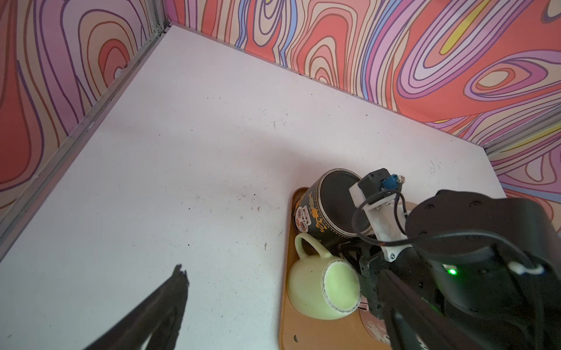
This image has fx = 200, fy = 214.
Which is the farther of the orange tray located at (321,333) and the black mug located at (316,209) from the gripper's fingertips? the orange tray
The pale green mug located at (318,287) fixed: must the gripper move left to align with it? no
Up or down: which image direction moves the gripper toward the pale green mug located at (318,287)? down
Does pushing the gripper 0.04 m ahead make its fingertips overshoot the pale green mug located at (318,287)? no
